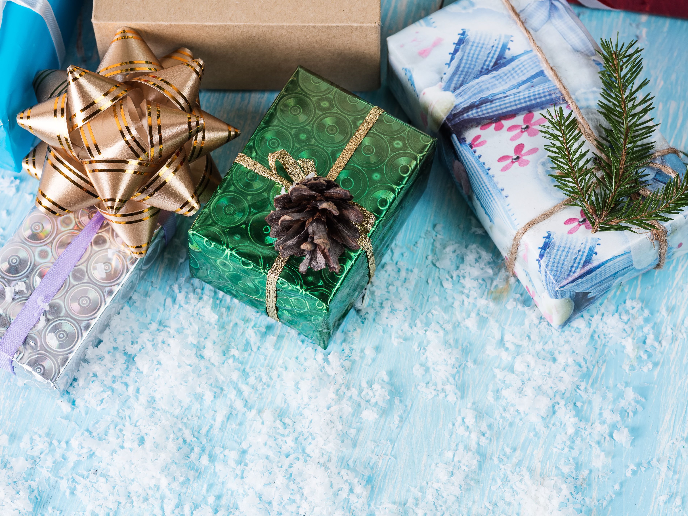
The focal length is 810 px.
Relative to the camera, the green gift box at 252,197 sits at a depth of 34.3 centimeters.
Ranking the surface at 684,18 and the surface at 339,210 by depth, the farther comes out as the surface at 684,18.
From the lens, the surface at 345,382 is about 37.3 centimeters away.
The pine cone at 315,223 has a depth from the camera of 31.1 centimeters.
